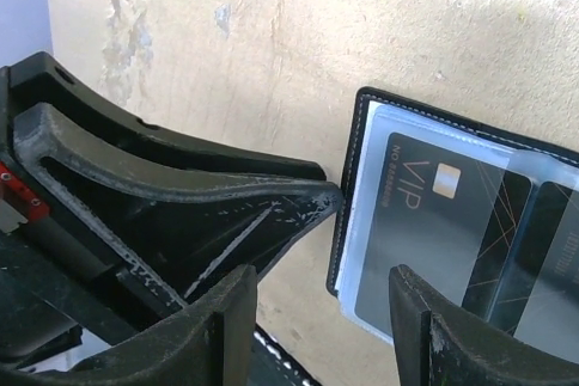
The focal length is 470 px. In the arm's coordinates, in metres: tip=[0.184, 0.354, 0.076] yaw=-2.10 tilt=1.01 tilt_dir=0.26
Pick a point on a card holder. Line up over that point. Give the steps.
Card holder: pixel (572, 249)
Where the gripper would land: (416, 244)
Gap right in the picture ≈ 0.054 m
Gap up in the picture ≈ 0.010 m
Picture right, in the arm's axes = (cos(yaw), sin(yaw)) = (cos(-2.10), sin(-2.10)) = (-0.505, -0.863)
Picture up, in the arm's axes = (-sin(yaw), cos(yaw)) = (0.863, -0.505)
Move = gap right × picture right + gap up × picture up = 0.054 × (-0.505, -0.863) + 0.010 × (0.863, -0.505) = (-0.019, -0.052) m
Target = tip + move = (0.184, 0.354) + (-0.019, -0.052) = (0.165, 0.302) m
Length of the move = √((-0.019)² + (-0.052)²) = 0.055 m
Lined up before moving (within 0.02 m)? 0.055 ≥ 0.02, so no
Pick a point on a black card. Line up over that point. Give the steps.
Black card: pixel (450, 207)
Where the gripper would land: (416, 244)
Gap right in the picture ≈ 0.015 m
Gap up in the picture ≈ 0.017 m
Picture right, in the arm's axes = (cos(yaw), sin(yaw)) = (cos(-2.10), sin(-2.10)) = (-0.505, -0.863)
Picture up, in the arm's axes = (-sin(yaw), cos(yaw)) = (0.863, -0.505)
Move = gap right × picture right + gap up × picture up = 0.015 × (-0.505, -0.863) + 0.017 × (0.863, -0.505) = (0.007, -0.022) m
Target = tip + move = (0.184, 0.354) + (0.007, -0.022) = (0.191, 0.332) m
Length of the move = √(0.007² + (-0.022)²) = 0.023 m
Lined up before moving (within 0.02 m)? 0.023 ≥ 0.02, so no
